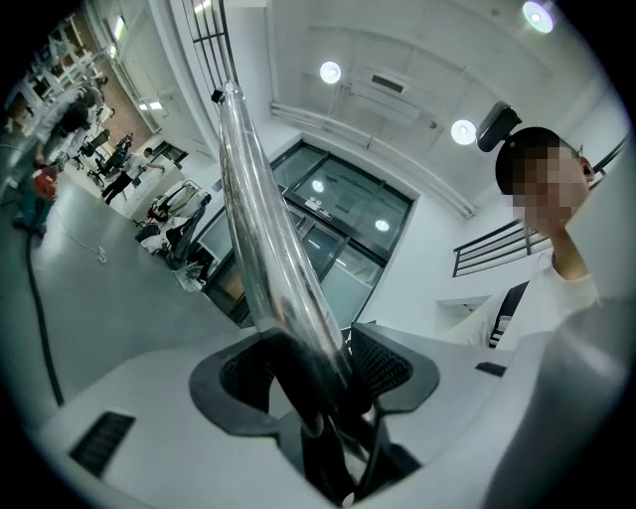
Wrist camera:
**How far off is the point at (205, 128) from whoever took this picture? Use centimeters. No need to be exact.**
226

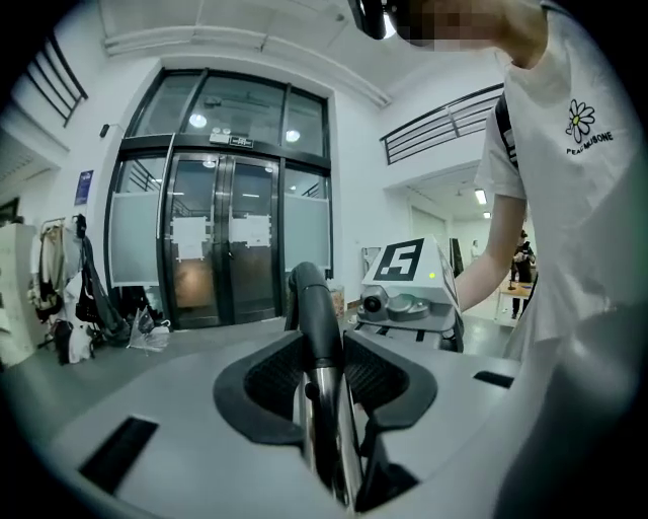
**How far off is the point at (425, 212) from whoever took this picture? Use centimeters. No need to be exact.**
408

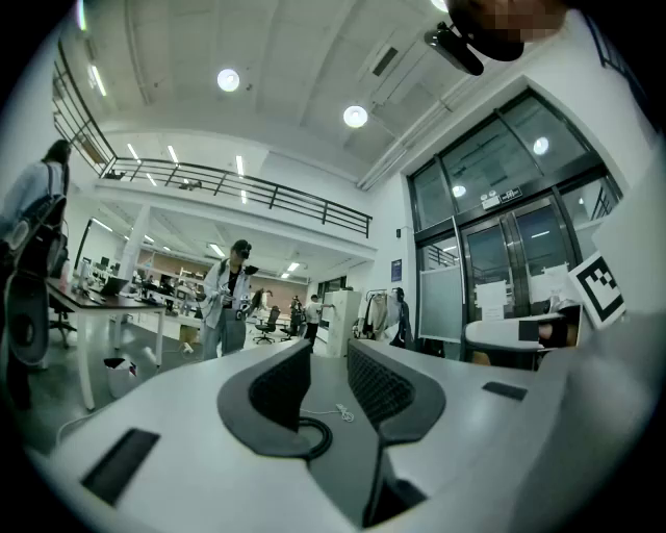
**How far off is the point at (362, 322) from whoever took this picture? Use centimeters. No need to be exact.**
327

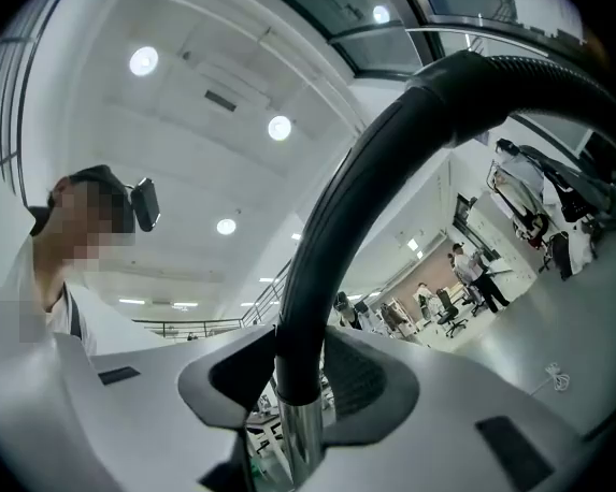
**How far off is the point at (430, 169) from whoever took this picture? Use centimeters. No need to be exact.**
240

